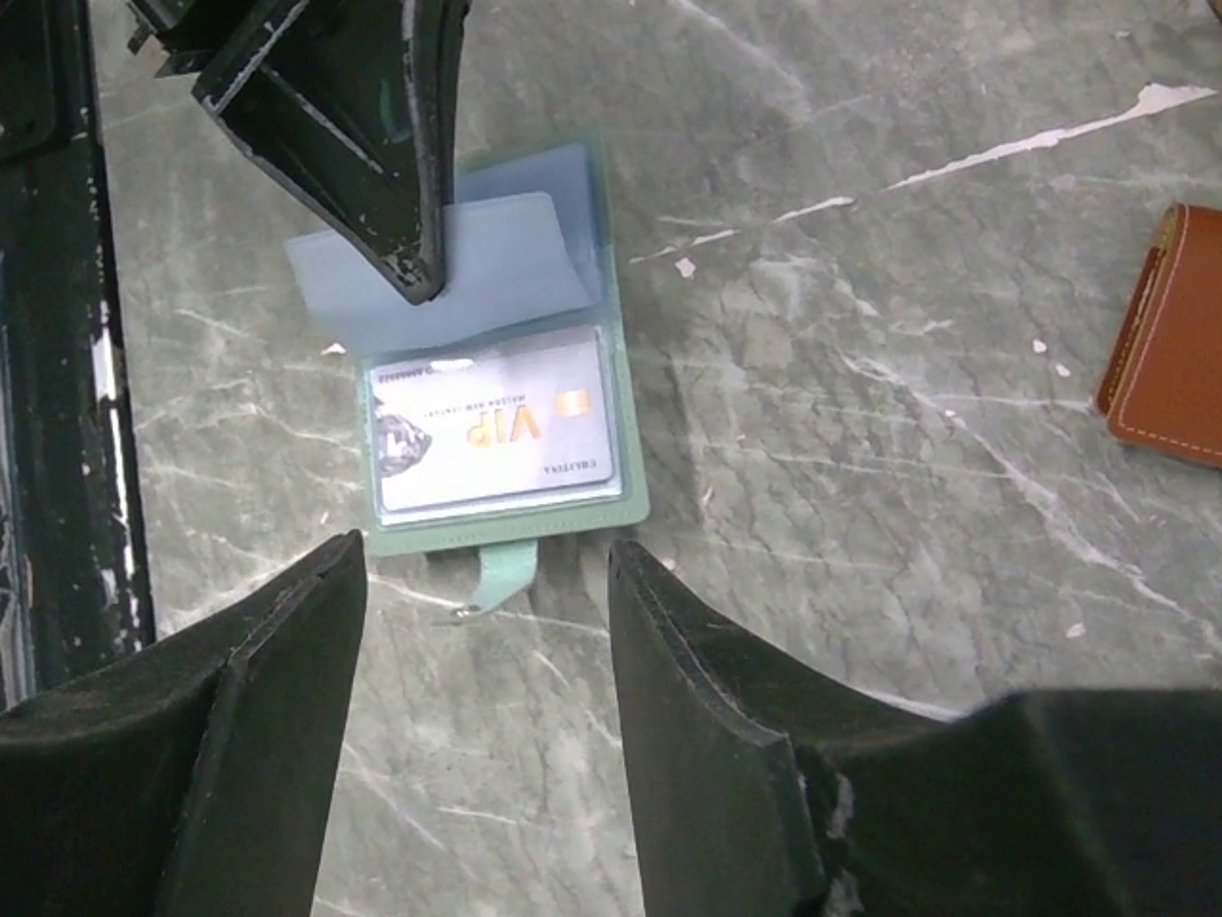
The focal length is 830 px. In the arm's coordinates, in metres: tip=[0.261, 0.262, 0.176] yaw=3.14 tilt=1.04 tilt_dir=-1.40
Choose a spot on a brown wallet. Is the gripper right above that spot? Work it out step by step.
Brown wallet: pixel (1203, 390)
Where the gripper would land: (629, 568)
Gap right in the image ≈ 0.177 m
Gap up in the image ≈ 0.051 m
Image right, in the arm's axes = (cos(yaw), sin(yaw)) = (cos(3.14), sin(3.14)) = (-1.000, 0.002)
Image up, in the arm's axes = (-sin(yaw), cos(yaw)) = (-0.002, -1.000)
Move = gap right · image right + gap up · image up = 0.177 · (-1.000, 0.002) + 0.051 · (-0.002, -1.000) = (-0.177, -0.051) m
Target = tip + move = (0.261, 0.262) + (-0.177, -0.051) = (0.084, 0.211) m
Distance to move = √((-0.177)² + (-0.051)²) = 0.184 m
Lined up (within 0.02 m)? 0.184 ≥ 0.02, so no
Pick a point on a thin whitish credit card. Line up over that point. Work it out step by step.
Thin whitish credit card: pixel (489, 415)
Where the gripper would land: (629, 568)
Gap right in the image ≈ -0.044 m
Gap up in the image ≈ 0.055 m
Image right, in the arm's axes = (cos(yaw), sin(yaw)) = (cos(3.14), sin(3.14)) = (-1.000, 0.002)
Image up, in the arm's axes = (-sin(yaw), cos(yaw)) = (-0.002, -1.000)
Move = gap right · image right + gap up · image up = -0.044 · (-1.000, 0.002) + 0.055 · (-0.002, -1.000) = (0.044, -0.055) m
Target = tip + move = (0.261, 0.262) + (0.044, -0.055) = (0.305, 0.207) m
Distance to move = √(0.044² + (-0.055)²) = 0.070 m
Lined up before the move (within 0.02 m)? 0.070 ≥ 0.02, so no
